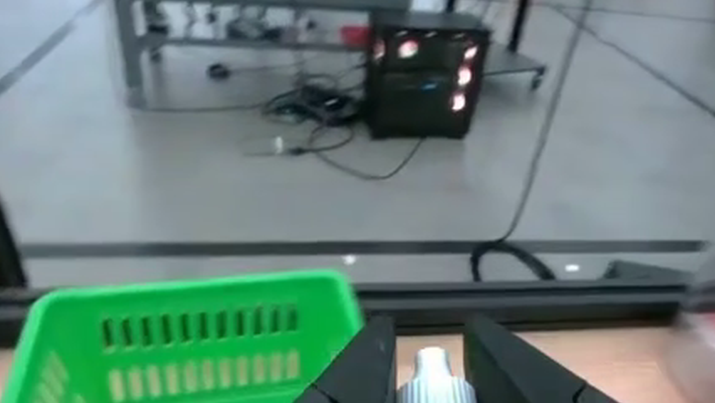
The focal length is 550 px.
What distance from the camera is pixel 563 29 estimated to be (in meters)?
4.072

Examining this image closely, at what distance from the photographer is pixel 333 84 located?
256.1 centimetres

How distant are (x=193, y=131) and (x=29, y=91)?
776 mm

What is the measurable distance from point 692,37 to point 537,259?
11.679 ft

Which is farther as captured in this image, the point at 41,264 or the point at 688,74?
the point at 688,74

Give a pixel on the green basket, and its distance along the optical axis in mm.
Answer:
[161,351], 209 mm

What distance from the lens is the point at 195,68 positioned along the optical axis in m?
2.752

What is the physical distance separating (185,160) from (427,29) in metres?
1.049

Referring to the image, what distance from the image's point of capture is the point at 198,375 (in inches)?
8.61

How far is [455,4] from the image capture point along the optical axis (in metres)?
2.622

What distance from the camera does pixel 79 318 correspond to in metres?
0.198

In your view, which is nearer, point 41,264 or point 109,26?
point 41,264

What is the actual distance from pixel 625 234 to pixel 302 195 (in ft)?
3.717

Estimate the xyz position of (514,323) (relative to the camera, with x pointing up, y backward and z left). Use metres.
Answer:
(-0.062, -0.272, -0.080)

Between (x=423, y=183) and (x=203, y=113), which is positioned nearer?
(x=423, y=183)

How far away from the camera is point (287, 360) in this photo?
22.7cm

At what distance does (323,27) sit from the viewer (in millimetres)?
2666

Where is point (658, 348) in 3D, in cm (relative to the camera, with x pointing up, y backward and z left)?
(-7.7, -27.3, -15.8)
